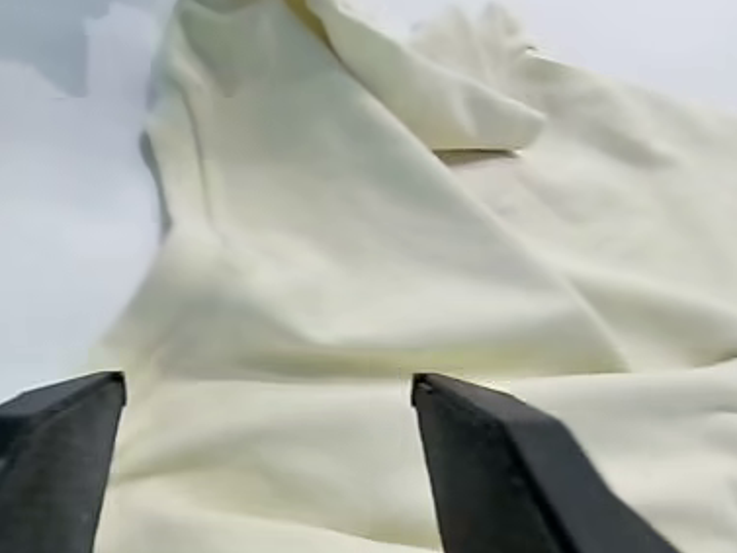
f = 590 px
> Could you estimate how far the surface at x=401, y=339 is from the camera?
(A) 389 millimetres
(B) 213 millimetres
(B)
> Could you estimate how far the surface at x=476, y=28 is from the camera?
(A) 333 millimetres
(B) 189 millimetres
(A)
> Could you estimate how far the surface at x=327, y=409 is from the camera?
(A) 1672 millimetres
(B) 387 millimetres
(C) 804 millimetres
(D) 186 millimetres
(D)
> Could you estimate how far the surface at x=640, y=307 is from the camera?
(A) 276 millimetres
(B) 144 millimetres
(A)
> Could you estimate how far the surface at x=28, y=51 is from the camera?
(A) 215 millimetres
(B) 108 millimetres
(A)
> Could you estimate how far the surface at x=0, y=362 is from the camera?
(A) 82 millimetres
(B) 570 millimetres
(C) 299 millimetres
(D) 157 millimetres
(D)
